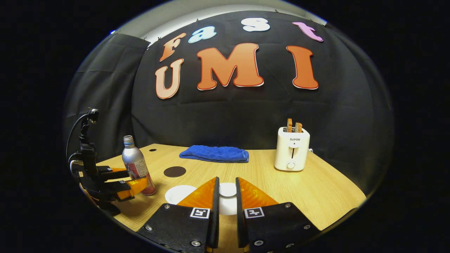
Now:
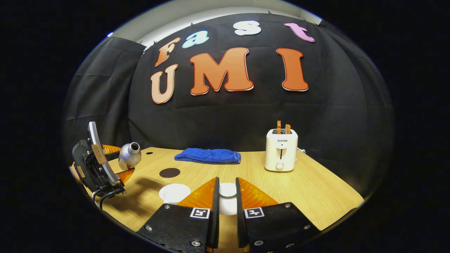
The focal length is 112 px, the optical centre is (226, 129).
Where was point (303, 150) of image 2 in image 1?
[311, 149]
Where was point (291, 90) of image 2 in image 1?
[301, 87]
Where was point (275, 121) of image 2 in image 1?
[285, 119]
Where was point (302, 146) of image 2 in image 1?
[310, 145]
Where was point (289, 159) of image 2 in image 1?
[300, 158]
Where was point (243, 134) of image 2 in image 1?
[251, 131]
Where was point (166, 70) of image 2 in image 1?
[172, 65]
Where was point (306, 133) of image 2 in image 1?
[315, 132]
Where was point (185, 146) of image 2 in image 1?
[190, 143]
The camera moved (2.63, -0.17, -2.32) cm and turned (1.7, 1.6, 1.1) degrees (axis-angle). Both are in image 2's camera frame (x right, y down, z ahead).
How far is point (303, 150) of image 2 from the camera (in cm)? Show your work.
Same point in image 1: (311, 149)
Lens distortion: too large to triangulate
Depth: about 53.3 cm
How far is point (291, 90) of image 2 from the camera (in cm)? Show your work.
Same point in image 1: (301, 87)
Lens distortion: too large to triangulate
Depth: about 46.8 cm
